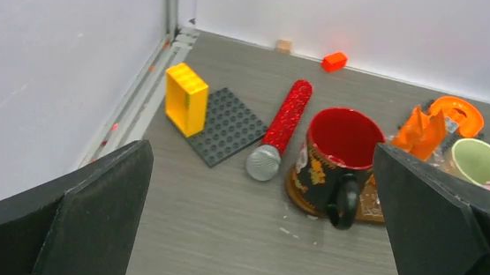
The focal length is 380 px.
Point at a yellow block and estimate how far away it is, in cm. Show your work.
Position in the image: (186, 86)
Endpoints: (185, 137), (187, 65)
Apparent size = sqrt((187 - 185)^2 + (137 - 65)^2) = 72 px
Physical size: about 11.5 cm
Distance = focal length * physical size / apparent size = 380 * 11.5 / 72 = 60.7 cm
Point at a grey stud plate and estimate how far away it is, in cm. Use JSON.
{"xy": [236, 129], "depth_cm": 64.0}
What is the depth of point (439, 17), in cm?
74.5
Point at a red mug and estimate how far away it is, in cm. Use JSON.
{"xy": [332, 170], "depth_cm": 46.4}
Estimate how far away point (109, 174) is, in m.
0.111
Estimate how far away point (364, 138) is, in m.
0.537
